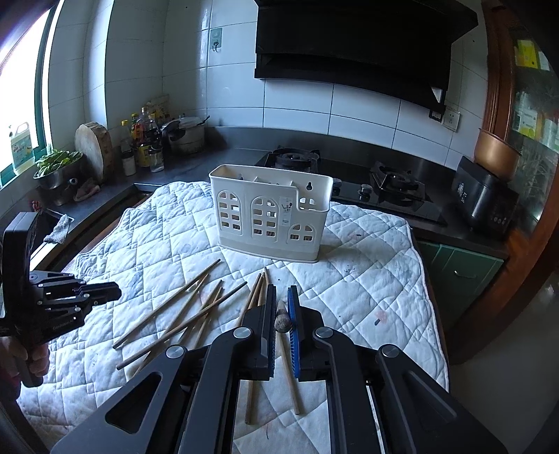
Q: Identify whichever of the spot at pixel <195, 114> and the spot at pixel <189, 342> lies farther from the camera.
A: the spot at pixel <195, 114>
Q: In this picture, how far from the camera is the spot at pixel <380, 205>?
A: 0.634 meters
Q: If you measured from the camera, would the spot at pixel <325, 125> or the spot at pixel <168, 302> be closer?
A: the spot at pixel <168, 302>
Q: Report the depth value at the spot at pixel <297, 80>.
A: 0.813 meters
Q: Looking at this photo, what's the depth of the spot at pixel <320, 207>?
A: 0.363 meters
